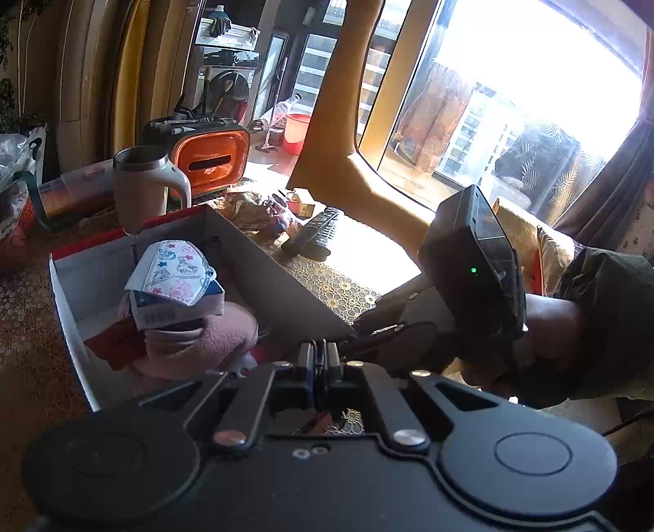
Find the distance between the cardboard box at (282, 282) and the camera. 11.9 in from the camera.
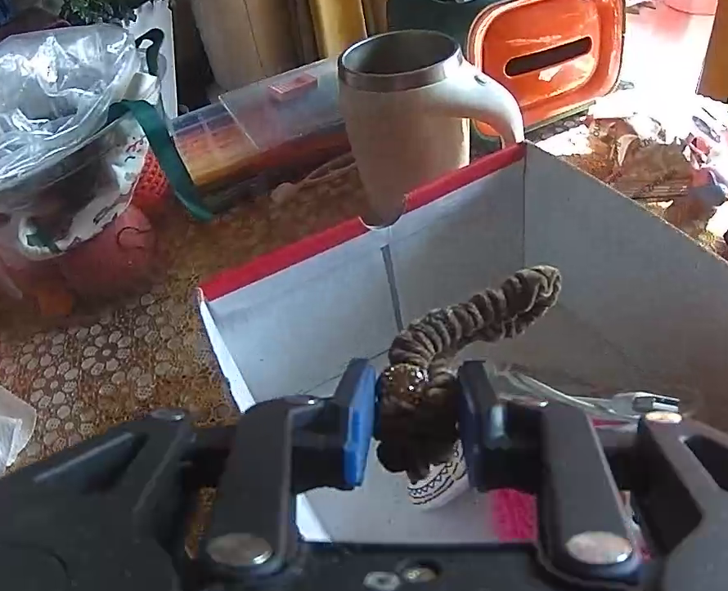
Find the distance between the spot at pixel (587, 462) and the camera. 3.1 in from the camera.
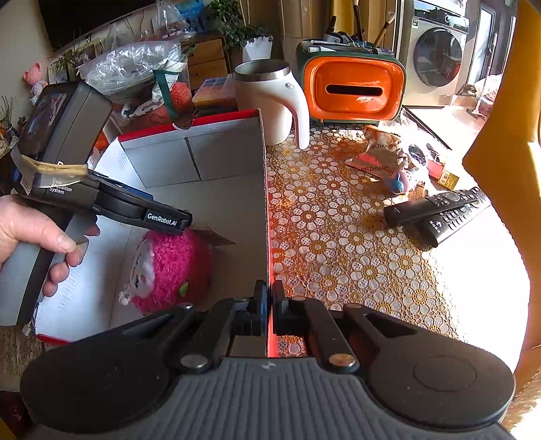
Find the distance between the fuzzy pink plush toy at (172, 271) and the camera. 7.7 in from the camera.
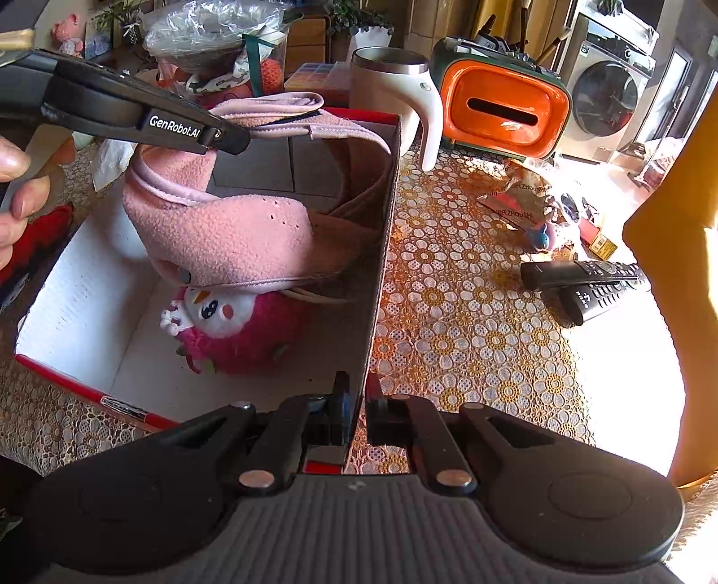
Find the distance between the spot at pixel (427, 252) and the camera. 12.3 in from the camera.
